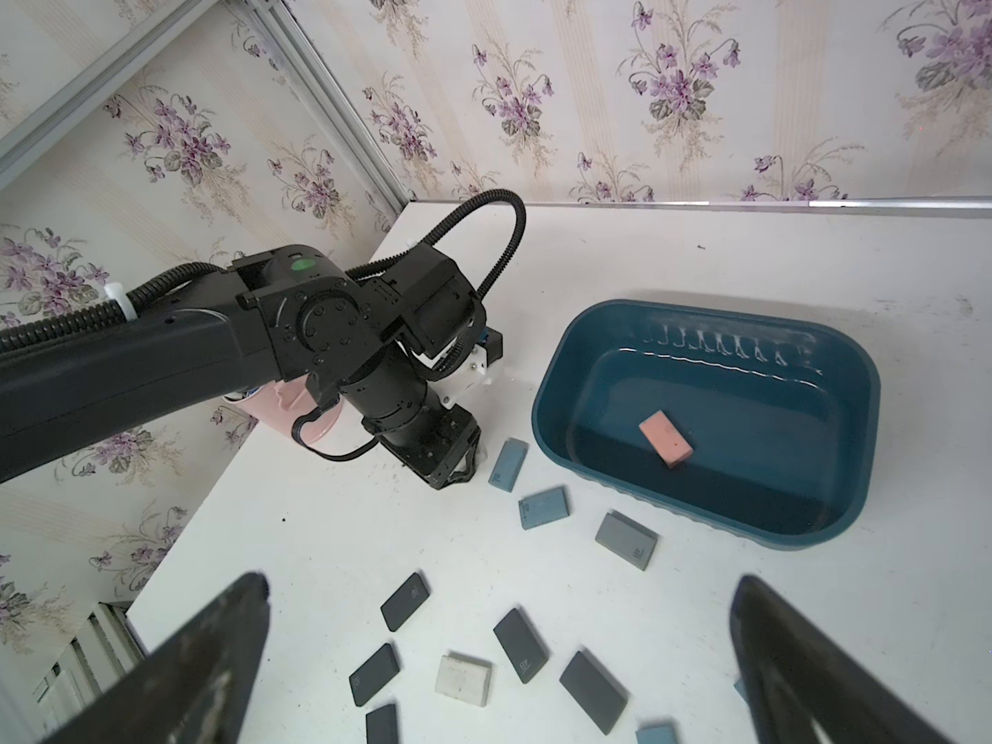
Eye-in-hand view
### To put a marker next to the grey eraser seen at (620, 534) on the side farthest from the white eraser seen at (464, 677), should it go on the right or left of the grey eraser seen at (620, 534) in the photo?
right

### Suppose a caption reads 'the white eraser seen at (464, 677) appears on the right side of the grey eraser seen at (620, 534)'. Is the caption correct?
no

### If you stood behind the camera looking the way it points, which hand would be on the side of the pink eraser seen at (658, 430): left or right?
right

